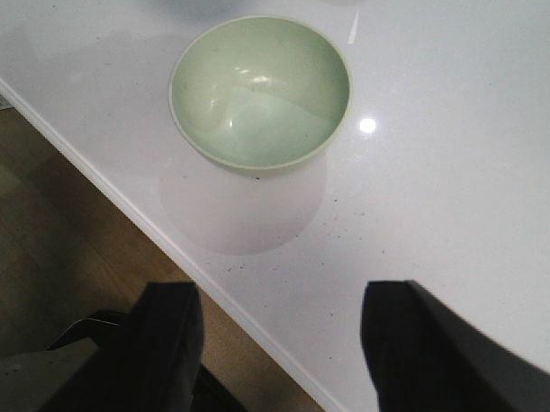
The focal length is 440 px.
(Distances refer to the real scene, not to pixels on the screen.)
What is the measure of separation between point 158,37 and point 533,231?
362mm

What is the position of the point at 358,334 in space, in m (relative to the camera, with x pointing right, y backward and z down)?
(0.059, -0.319, 0.091)

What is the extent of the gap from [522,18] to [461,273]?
263 millimetres

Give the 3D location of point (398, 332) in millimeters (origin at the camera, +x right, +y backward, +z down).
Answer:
(26, -94, 26)

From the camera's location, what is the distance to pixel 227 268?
1.101 ft

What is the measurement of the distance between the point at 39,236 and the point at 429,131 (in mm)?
1012

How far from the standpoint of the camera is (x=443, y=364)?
0.084 meters

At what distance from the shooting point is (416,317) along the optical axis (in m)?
0.096

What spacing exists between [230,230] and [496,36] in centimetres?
30.6

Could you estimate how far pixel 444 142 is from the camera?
14.71 inches

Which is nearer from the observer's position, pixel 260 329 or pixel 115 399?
pixel 115 399

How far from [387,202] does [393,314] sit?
265 mm

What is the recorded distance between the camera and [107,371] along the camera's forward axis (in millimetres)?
80

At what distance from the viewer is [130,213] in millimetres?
352

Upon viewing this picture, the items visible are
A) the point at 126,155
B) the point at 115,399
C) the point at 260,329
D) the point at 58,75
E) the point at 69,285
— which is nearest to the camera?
the point at 115,399

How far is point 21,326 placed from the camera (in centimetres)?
101.3

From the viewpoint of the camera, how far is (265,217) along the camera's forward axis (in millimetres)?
349

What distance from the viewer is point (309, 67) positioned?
1.151ft

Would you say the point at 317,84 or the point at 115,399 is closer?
the point at 115,399

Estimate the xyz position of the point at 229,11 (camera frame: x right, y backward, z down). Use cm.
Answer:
(-4.4, -42.6, -18.8)

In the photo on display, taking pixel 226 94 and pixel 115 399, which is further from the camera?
pixel 226 94

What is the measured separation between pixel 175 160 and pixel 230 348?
0.718 metres

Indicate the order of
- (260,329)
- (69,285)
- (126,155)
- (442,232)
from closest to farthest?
(260,329), (442,232), (126,155), (69,285)
